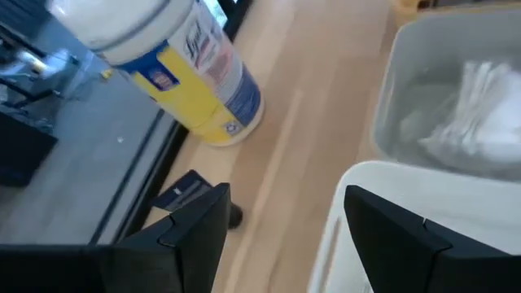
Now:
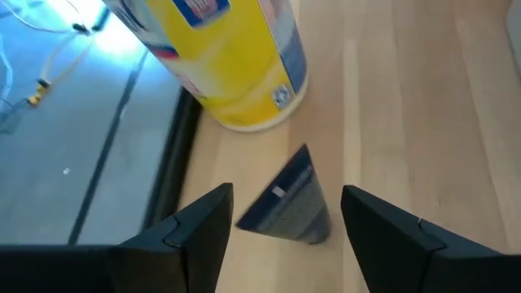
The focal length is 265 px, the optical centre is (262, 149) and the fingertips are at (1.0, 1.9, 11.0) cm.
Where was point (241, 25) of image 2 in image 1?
[189, 91]
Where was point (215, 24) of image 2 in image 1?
[172, 90]
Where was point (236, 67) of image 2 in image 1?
[192, 111]
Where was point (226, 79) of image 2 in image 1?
[187, 116]
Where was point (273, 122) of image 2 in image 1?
[228, 142]
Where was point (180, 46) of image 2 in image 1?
[156, 97]
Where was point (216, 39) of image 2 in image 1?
[175, 97]
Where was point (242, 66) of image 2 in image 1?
[196, 110]
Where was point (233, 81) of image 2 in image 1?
[192, 118]
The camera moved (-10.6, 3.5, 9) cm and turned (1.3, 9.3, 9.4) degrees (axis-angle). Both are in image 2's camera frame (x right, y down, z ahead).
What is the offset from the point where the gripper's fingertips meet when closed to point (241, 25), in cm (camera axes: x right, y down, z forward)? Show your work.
Same point in image 1: (189, 91)
Lens distortion: small
Without the rotation = (189, 91) rotated by (-1.3, -9.3, -9.4) degrees = (132, 111)
Parallax in x = 132 − 241 = -109 px
Pixels from centre = 132 − 262 = -130 px
Depth = (focal length × move right − pixels from centre × move ahead) / parallax = (265 × (-10.6) − (-130) × 9) / (-109) = (-2809 − (-1170)) / (-109) = -1639 / (-109) = 15.0 cm
Right of the camera = (x − centre x) × depth / focal length = (241 − 262) × 15.0 / 265 = -1.2 cm
Down from the camera = (y − centre y) × depth / focal length = (25 − 149) × 15.0 / 265 = -7.0 cm
Offset = (right, down, depth) − fingertips = (-1.2, -7.0, 15.0) − (1.0, 1.9, 11.0) = (-2.2, -8.9, 4.0) cm
Between the fingers? no
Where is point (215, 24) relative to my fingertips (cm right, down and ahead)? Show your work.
Same point in image 1: (172, 90)
Lens distortion: small
Without the rotation = (172, 90) rotated by (-1.3, -9.3, -9.4) degrees = (113, 112)
Parallax in x = 113 − 215 = -102 px
Pixels from centre = 113 − 262 = -149 px
Depth = (focal length × move right − pixels from centre × move ahead) / parallax = (265 × (-10.6) − (-149) × 9) / (-102) = (-2809 − (-1341)) / (-102) = -1468 / (-102) = 14.4 cm
Right of the camera = (x − centre x) × depth / focal length = (215 − 262) × 14.4 / 265 = -2.6 cm
Down from the camera = (y − centre y) × depth / focal length = (24 − 149) × 14.4 / 265 = -6.8 cm
Offset = (right, down, depth) − fingertips = (-2.6, -6.8, 14.4) − (1.0, 1.9, 11.0) = (-3.6, -8.7, 3.4) cm
Between the fingers? no
